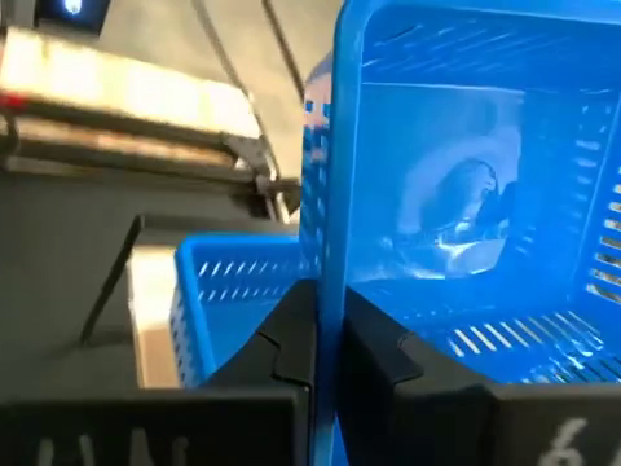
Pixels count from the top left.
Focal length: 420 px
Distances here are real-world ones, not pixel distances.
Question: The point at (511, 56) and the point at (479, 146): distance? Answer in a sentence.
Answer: It comes to 5 centimeters.

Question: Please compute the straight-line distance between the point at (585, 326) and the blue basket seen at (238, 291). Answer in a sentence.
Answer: That's roughly 17 centimeters.

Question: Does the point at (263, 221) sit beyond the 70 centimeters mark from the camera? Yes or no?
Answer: no

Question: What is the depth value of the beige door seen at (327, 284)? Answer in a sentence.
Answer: I don't see the beige door anywhere in the frame.

